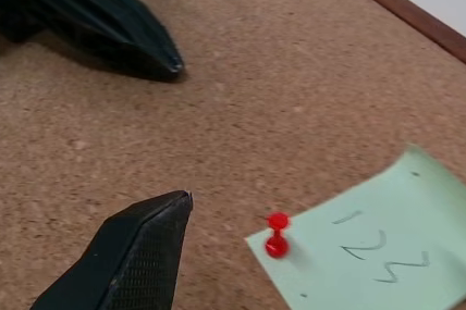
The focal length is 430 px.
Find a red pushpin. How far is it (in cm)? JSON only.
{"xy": [279, 221], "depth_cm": 13.0}
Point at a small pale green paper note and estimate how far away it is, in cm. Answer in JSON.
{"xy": [390, 253], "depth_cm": 13.6}
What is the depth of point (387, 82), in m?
0.199
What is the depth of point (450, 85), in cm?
20.2
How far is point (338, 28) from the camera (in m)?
0.229
